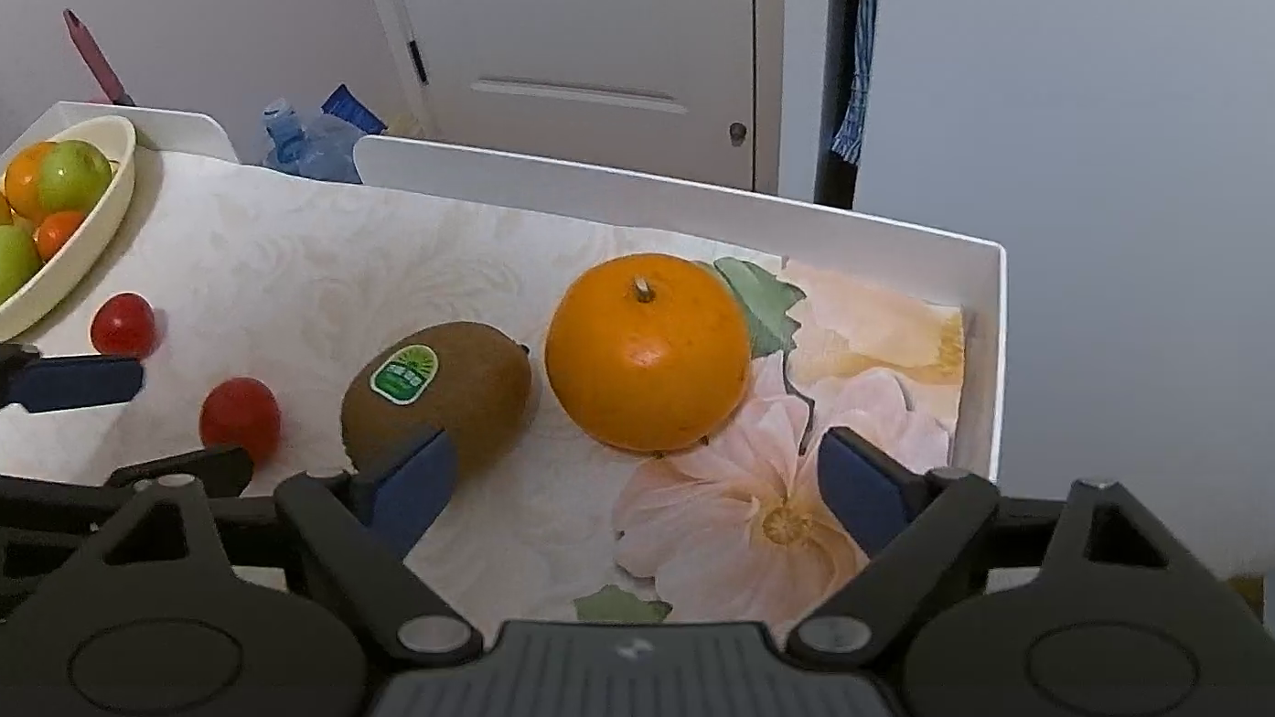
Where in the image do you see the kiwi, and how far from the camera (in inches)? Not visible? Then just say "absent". (436, 398), 7 inches
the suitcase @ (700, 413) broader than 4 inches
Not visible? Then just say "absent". absent
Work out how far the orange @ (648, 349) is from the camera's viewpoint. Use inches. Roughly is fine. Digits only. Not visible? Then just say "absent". 7
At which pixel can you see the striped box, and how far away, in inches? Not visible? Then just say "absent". absent
